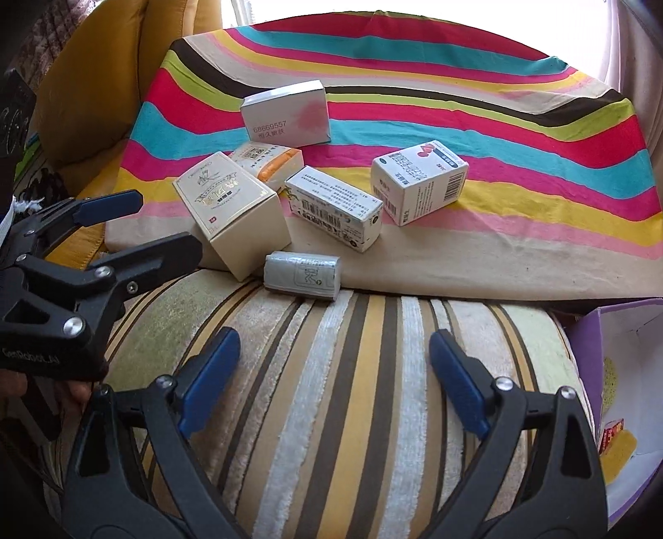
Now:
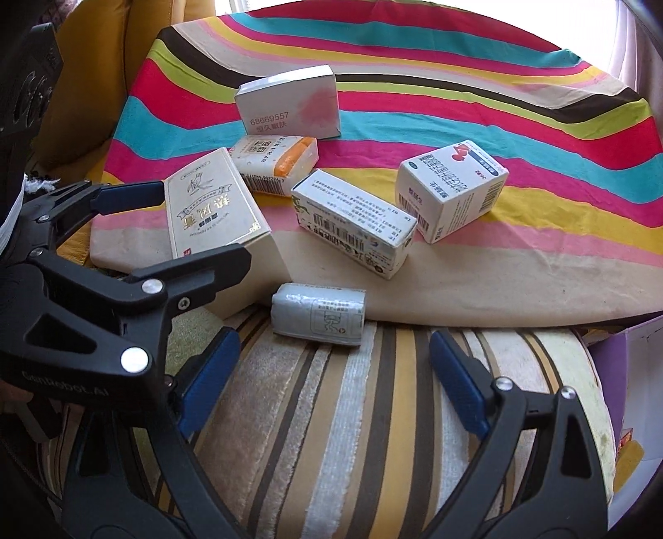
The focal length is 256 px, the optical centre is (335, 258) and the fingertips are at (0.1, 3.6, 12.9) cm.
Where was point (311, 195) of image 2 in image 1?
[300, 184]
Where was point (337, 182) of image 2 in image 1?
[321, 175]
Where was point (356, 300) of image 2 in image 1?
[330, 259]
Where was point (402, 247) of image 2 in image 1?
[370, 223]
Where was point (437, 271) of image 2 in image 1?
[404, 247]
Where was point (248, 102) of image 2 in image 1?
[250, 112]
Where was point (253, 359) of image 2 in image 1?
[245, 313]
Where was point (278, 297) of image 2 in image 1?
[270, 256]
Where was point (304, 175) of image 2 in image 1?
[295, 171]
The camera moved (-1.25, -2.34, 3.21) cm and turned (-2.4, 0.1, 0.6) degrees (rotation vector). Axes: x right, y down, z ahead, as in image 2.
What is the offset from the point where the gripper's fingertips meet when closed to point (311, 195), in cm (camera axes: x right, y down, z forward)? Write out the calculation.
Same point in image 1: (300, 184)
Lens distortion: too large to triangulate
Depth by eye ≈ 14.3 cm
Right of the camera = (x - centre x) * depth / focal length = (311 - 335) * 14.3 / 256 = -1.3 cm
Down from the camera = (y - centre y) * depth / focal length = (195 - 258) * 14.3 / 256 = -3.5 cm
From the fingertips = (right, down, depth) - fingertips = (-1.3, -3.5, 14.3) - (0.1, 3.6, 12.9) = (-1.4, -7.1, 1.4) cm
Between the fingers? no
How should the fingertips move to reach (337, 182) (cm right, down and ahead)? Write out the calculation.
Same point in image 1: (321, 175)
Lens distortion: small
Corrected for the turn = (321, 175) rotated by (2.4, -0.1, -0.6) degrees = (319, 163)
Parallax in y = 163 - 182 = -19 px
Pixels from centre = 163 - 258 = -95 px
Depth = (focal length * move down - pixels from centre * move ahead) / parallax = (256 * (-2.34) - (-95) * 3.21) / (-19) = (-599.04 - (-304.95)) / (-19) = -294.09 / (-19) = 15.5 cm
Right of the camera = (x - centre x) * depth / focal length = (337 - 335) * 15.5 / 256 = 0.1 cm
Down from the camera = (y - centre y) * depth / focal length = (182 - 258) * 15.5 / 256 = -4.6 cm
From the fingertips = (right, down, depth) - fingertips = (0.1, -4.6, 15.5) - (0.1, 3.6, 12.9) = (0.0, -8.2, 2.6) cm
Between the fingers? no
